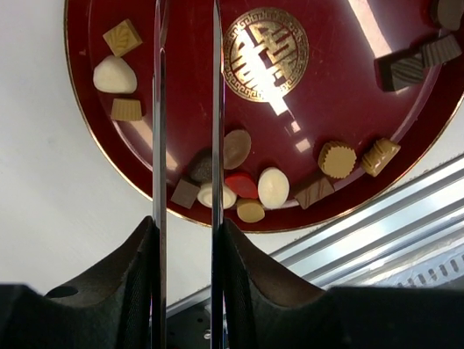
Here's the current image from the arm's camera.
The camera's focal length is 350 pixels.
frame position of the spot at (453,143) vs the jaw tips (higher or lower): Higher.
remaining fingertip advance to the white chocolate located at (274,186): 10.8 cm.
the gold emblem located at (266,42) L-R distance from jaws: 6.0 cm right.
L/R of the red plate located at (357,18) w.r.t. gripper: Right.
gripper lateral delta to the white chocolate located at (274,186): 7.3 cm right.
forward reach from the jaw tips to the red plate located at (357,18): 17.7 cm.
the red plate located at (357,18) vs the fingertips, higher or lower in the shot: Higher.
